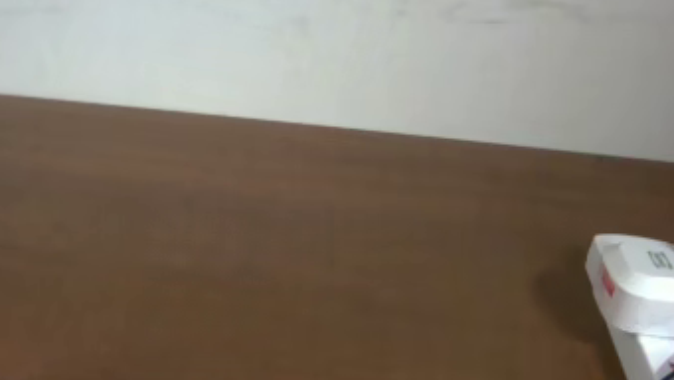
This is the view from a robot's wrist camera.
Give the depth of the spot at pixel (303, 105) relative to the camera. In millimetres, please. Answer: 628
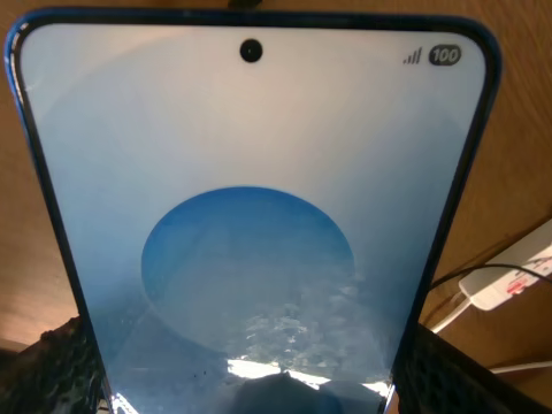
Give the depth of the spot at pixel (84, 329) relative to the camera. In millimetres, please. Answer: 83
